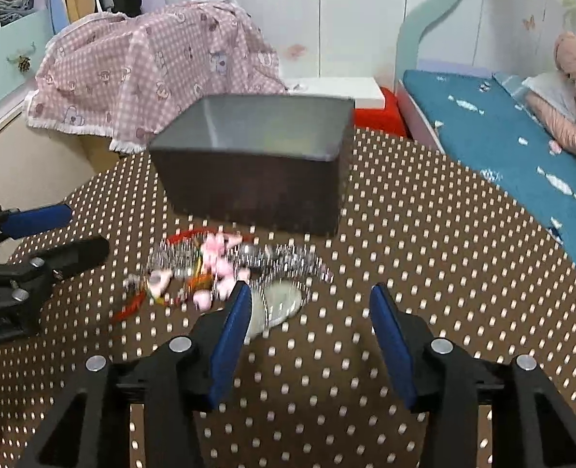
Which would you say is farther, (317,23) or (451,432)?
(317,23)

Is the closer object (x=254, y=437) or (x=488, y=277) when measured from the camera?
(x=254, y=437)

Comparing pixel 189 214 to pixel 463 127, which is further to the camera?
pixel 463 127

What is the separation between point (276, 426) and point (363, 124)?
117.8 cm

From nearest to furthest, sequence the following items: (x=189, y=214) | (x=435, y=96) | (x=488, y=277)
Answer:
1. (x=488, y=277)
2. (x=189, y=214)
3. (x=435, y=96)

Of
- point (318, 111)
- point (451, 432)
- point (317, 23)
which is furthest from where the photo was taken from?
point (317, 23)

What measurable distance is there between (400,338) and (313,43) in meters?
1.444

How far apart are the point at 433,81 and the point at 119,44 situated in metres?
1.244

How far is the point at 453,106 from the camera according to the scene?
93.7 centimetres

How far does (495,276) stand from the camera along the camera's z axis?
0.171m

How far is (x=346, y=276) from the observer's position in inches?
7.47

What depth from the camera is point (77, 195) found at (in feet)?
0.943

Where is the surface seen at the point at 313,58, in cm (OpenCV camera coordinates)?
(10.9, -83.6, 124.5)

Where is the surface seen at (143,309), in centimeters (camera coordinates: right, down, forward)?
(-10.0, 5.3, 18.4)

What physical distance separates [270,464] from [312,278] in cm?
11.7

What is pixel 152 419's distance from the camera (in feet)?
0.167

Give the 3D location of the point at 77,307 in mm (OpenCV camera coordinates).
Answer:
(-166, 60, 186)

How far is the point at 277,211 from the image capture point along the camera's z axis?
8.09 inches

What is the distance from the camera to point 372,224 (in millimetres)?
217

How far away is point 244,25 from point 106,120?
613 millimetres

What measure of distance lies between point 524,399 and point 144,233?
261mm

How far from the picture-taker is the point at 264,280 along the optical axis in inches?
7.30

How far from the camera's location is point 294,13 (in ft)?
3.553
